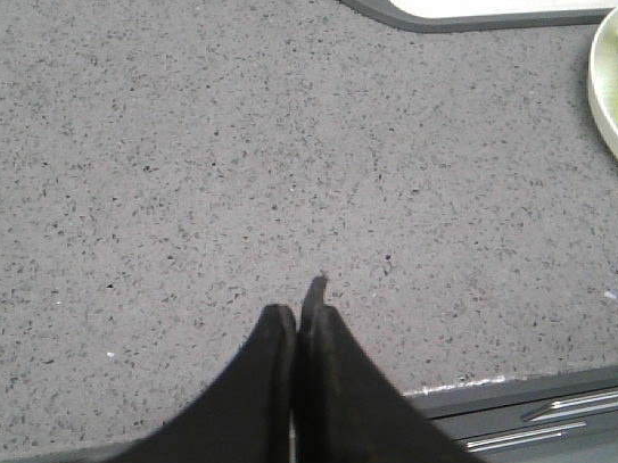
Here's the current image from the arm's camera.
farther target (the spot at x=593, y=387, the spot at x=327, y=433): spot at x=593, y=387
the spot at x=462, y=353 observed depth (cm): 24.6
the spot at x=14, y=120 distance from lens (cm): 29.1
